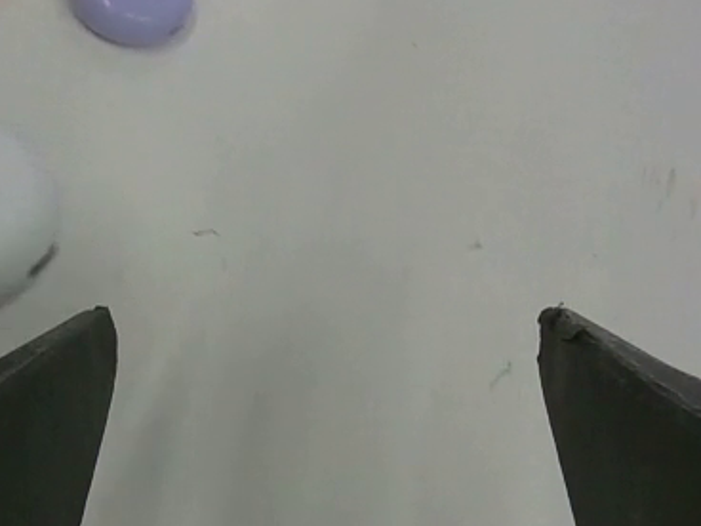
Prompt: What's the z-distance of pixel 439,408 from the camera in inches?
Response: 11.6 inches

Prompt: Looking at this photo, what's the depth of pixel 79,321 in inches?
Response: 5.2 inches

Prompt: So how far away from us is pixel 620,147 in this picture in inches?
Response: 16.0 inches

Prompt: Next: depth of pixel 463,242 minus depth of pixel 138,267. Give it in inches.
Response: 2.8 inches

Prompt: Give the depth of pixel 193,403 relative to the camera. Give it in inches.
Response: 9.9 inches

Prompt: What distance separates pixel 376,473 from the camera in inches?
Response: 10.7 inches

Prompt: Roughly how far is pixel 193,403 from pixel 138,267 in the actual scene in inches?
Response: 2.0 inches

